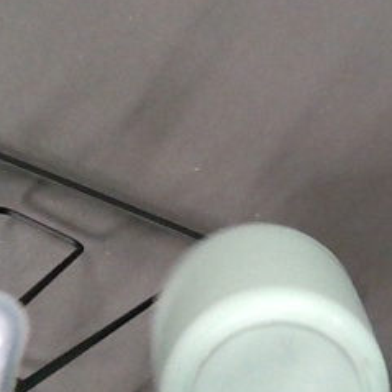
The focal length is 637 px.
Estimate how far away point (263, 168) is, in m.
0.302
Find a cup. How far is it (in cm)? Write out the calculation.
Location: (269, 365)
Endpoints: (155, 382), (383, 356)
Apparent size = sqrt((383 - 155)^2 + (382 - 356)^2) = 229 px
Physical size: about 5.5 cm
Distance = focal length * physical size / apparent size = 637 * 5.5 / 229 = 15.3 cm
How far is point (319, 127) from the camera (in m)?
0.299
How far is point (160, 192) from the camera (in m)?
0.304
